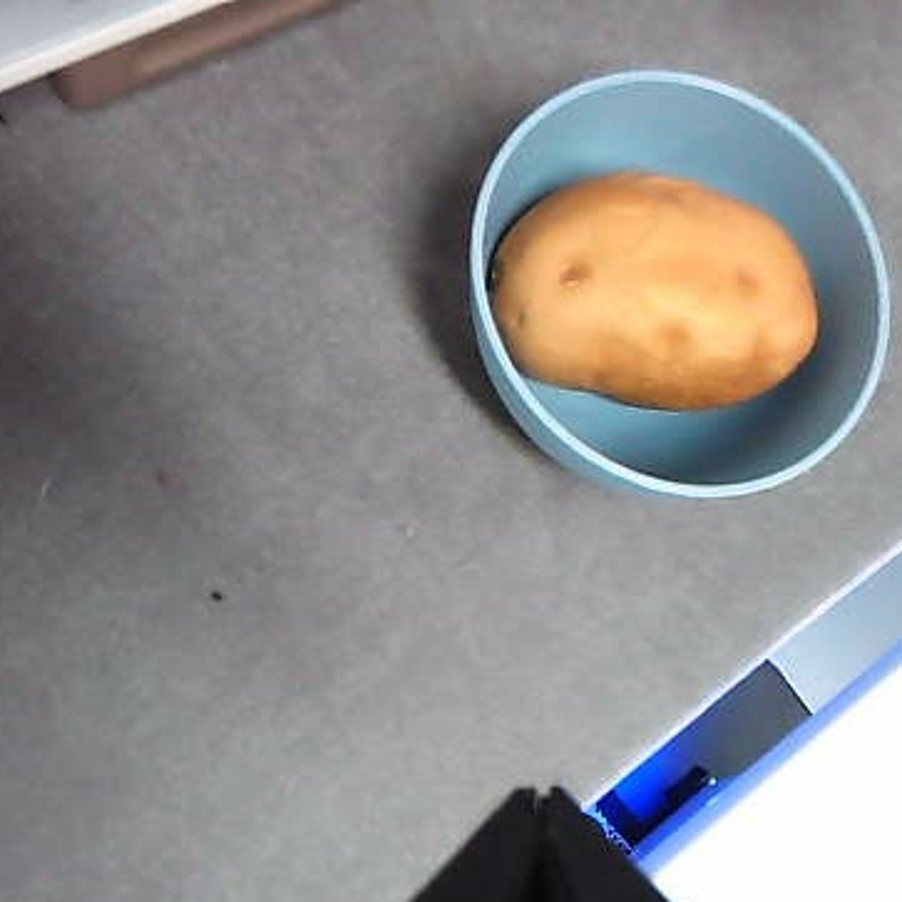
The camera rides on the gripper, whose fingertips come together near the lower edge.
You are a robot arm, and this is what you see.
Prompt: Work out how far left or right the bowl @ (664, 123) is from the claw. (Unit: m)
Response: 0.035 metres to the right

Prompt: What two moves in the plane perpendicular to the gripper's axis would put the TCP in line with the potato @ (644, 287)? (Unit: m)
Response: 0.027 metres to the right; 0.044 metres up

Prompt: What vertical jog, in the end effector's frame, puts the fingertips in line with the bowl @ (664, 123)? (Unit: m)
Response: 0.085 metres up

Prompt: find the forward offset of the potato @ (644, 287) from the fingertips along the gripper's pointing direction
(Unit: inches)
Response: 7.9 inches

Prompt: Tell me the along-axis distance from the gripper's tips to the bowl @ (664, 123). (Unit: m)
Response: 0.244 metres

